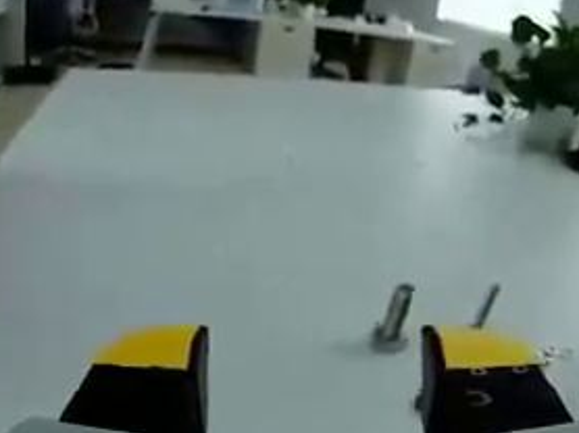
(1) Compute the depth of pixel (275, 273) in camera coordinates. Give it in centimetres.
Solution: Roughly 48 cm from the viewpoint.
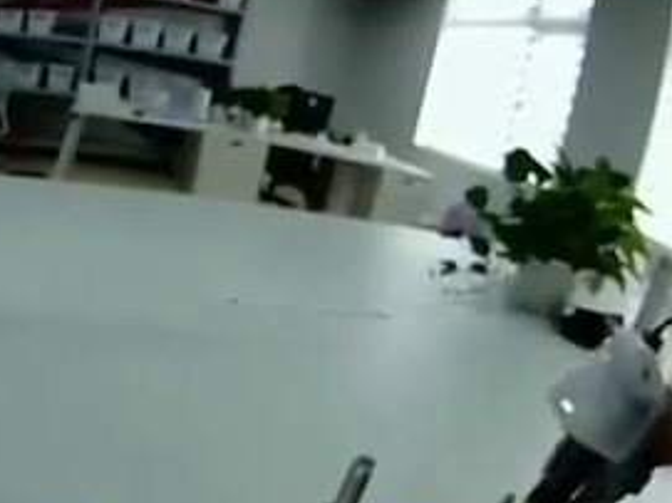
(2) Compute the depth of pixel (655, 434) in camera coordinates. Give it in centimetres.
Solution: Roughly 30 cm from the viewpoint.
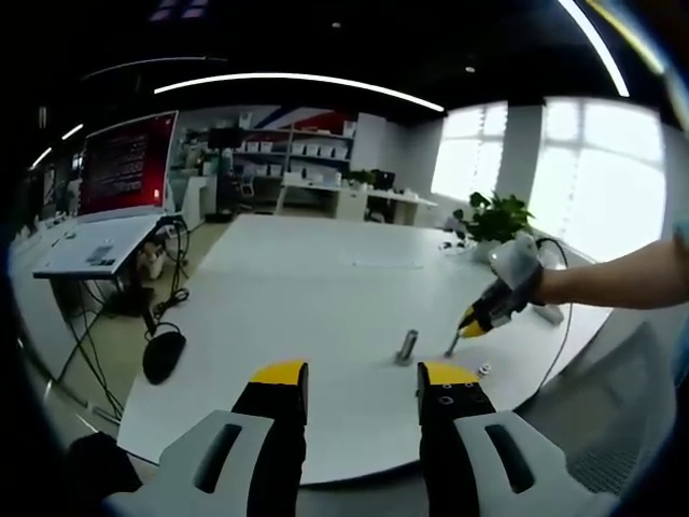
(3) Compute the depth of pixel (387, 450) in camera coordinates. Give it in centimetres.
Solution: Roughly 22 cm from the viewpoint.
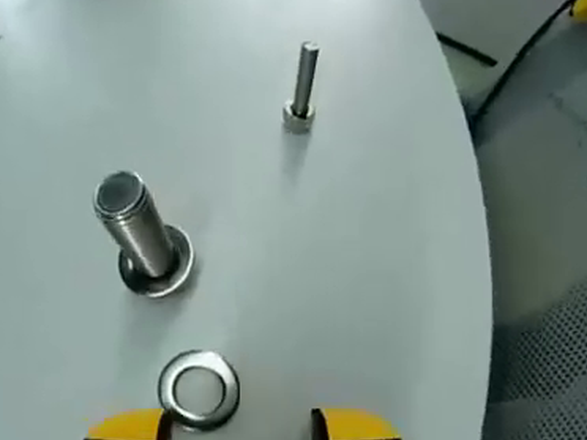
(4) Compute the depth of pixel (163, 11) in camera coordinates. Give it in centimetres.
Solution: Roughly 30 cm from the viewpoint.
